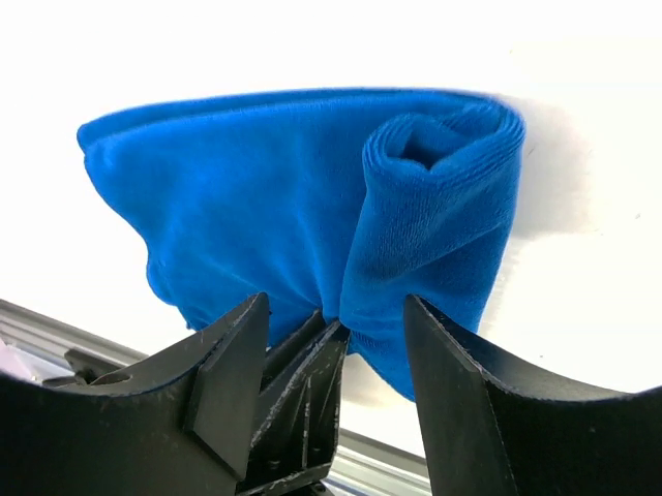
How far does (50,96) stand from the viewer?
0.259m

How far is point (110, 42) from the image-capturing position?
21.3 cm

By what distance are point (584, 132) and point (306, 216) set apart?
0.378 feet

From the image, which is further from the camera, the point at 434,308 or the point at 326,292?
the point at 326,292

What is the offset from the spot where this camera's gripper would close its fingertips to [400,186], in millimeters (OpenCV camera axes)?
(22, -40, -15)

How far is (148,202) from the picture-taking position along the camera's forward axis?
0.757 ft

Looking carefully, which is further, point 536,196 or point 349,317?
point 349,317

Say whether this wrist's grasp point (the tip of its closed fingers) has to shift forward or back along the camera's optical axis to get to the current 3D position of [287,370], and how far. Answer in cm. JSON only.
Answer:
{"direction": "forward", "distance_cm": 5.6}

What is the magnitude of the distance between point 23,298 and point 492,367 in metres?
0.579

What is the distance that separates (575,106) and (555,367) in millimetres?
126

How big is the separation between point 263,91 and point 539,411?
17.8cm

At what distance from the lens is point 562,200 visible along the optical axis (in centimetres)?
15.7

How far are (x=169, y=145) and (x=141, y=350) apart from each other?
28.5 cm

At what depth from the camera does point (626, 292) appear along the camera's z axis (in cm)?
16.6

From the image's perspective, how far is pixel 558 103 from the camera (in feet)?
0.461

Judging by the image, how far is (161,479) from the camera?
0.216 feet

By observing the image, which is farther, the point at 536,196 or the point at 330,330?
the point at 330,330

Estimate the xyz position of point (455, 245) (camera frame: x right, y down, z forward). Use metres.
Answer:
(0.044, -0.003, 0.153)

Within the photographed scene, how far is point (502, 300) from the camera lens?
0.194m

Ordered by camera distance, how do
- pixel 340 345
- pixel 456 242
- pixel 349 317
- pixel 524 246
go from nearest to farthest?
pixel 456 242 < pixel 524 246 < pixel 349 317 < pixel 340 345

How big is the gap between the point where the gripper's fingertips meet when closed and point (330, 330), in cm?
7.4

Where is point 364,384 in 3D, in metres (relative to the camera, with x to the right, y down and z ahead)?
(0.017, 0.089, 0.278)

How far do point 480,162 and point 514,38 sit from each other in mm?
46

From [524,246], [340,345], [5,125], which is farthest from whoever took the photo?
[5,125]

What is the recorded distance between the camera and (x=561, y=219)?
0.530ft

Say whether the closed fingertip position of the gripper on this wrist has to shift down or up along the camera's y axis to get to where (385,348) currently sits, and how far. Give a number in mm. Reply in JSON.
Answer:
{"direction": "down", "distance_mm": 30}

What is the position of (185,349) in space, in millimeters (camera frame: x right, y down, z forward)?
(-35, 21, 91)
